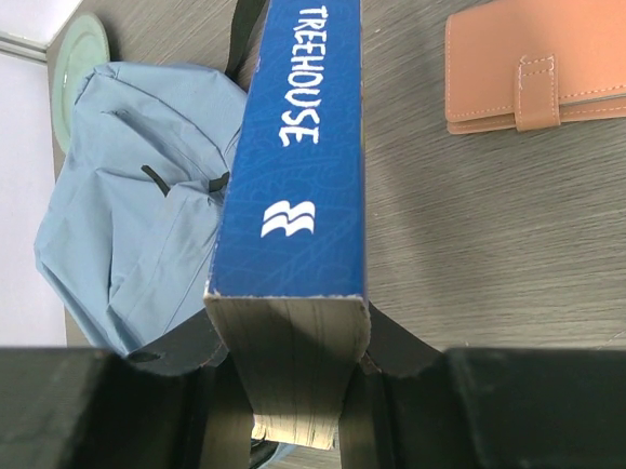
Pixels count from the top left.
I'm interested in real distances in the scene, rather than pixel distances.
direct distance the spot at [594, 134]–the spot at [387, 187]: 5.1 inches
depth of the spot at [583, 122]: 9.3 inches
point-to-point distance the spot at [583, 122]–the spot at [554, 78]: 1.3 inches
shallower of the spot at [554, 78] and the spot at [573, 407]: The spot at [573, 407]
